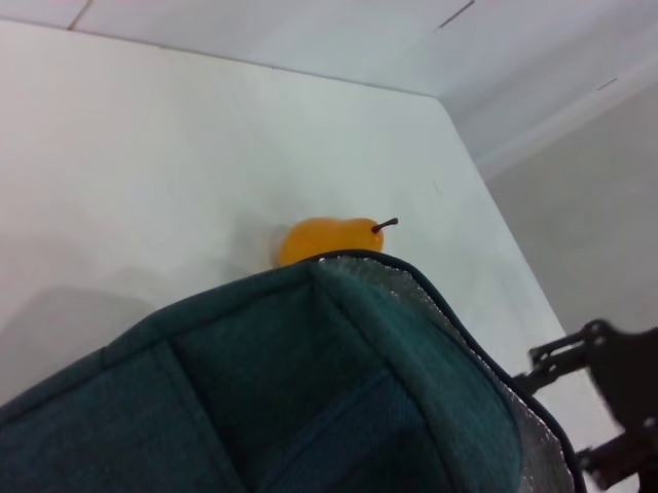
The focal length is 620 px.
Operator: How far off is point (x=46, y=123) from whoever took this picture? Give it in mm.
Robot: 373
Operator: Estimate the distance from the camera to point (x=482, y=183). Give it in mm.
Robot: 872
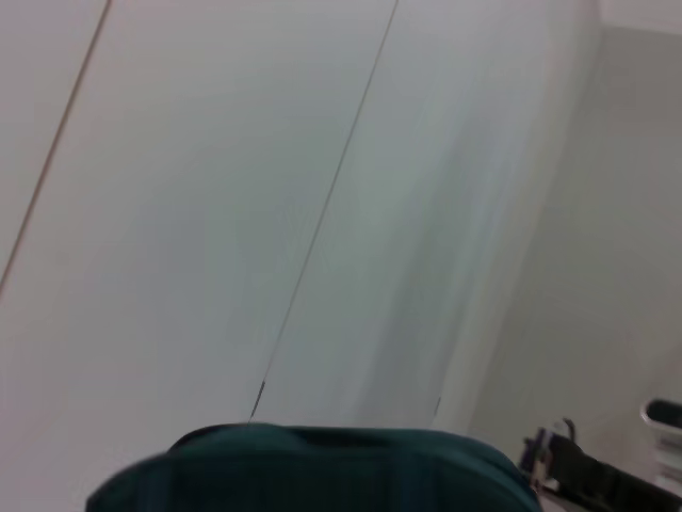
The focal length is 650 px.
Operator: How far off is point (x=398, y=400) from whoever took this picture? Give it in mm.
Robot: 1129
Operator: Estimate the distance from the camera to point (x=319, y=21). Give it in mm.
Robot: 651
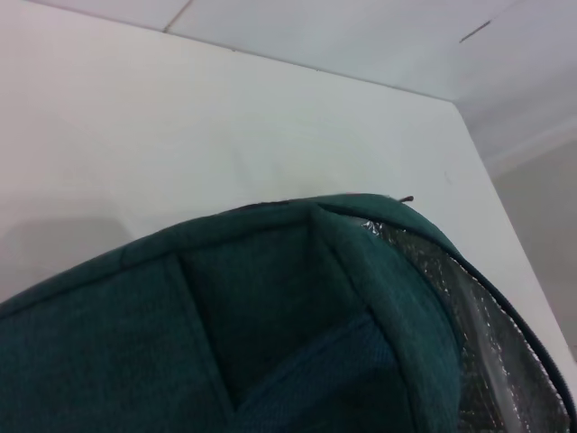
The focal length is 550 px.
Operator: How far off is point (x=121, y=95) from whoever took this picture? Give it in mm.
Robot: 408
Operator: Estimate the distance from the camera to point (x=211, y=124). Give it in mm.
Robot: 466
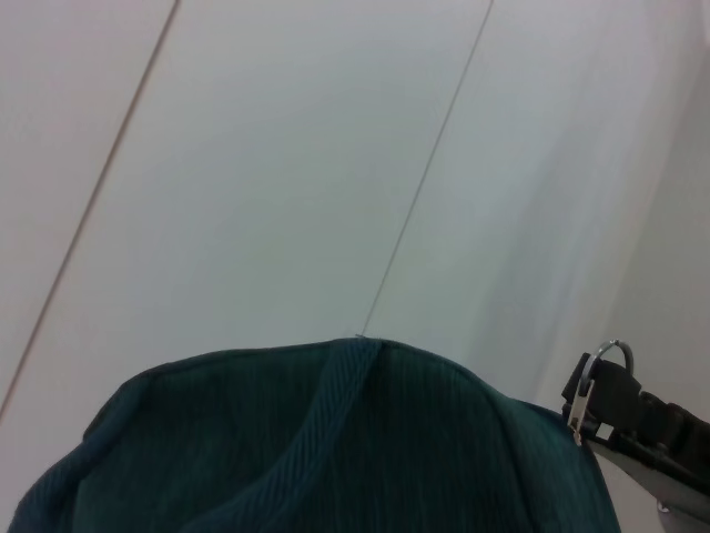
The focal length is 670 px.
Operator: How far off is point (x=535, y=231) from whoever took this picture? Give it in mm.
Robot: 994
Operator: Estimate the distance from the camera to point (x=246, y=90). Give it in mm.
Robot: 491
